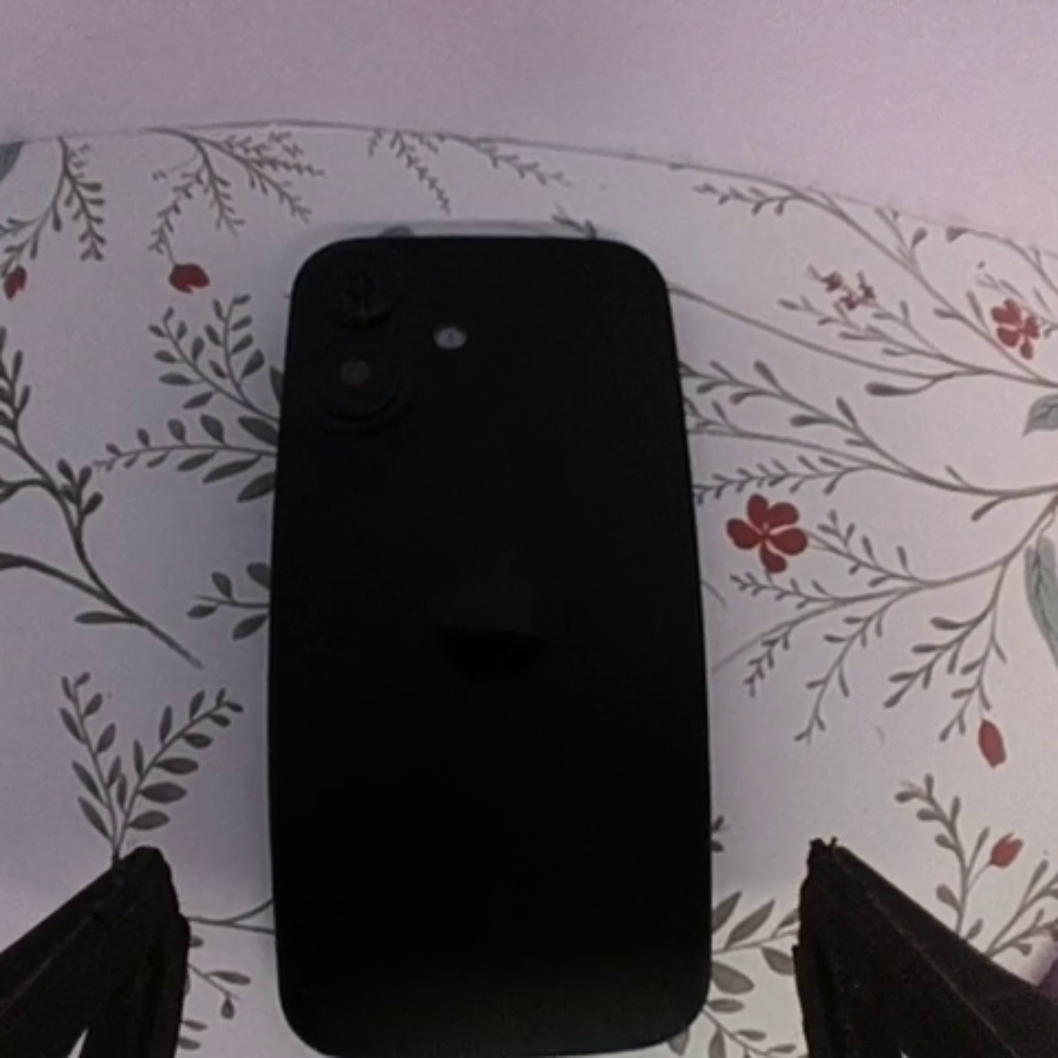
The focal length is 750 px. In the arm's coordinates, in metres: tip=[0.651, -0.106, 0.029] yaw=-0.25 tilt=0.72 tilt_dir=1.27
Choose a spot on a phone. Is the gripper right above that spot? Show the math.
Phone: at (490, 726)
Where the gripper would land: (484, 873)
Offset right in the image ≈ 0.001 m
Offset up in the image ≈ 0.025 m
Image right, in the arm's axes = (cos(yaw), sin(yaw)) = (cos(-0.25), sin(-0.25)) = (0.969, -0.247)
Image up, in the arm's axes = (-sin(yaw), cos(yaw)) = (0.247, 0.969)
Move = offset right * image right + offset up * image up = 0.001 * (0.969, -0.247) + 0.025 * (0.247, 0.969) = (0.007, 0.024) m
New position = tip + move = (0.651, -0.106) + (0.007, 0.024) = (0.658, -0.082) m
Length of the move = sqrt(0.007^2 + 0.024^2) = 0.025 m
Lined up (within 0.02 m)? 0.025 >= 0.02, so no
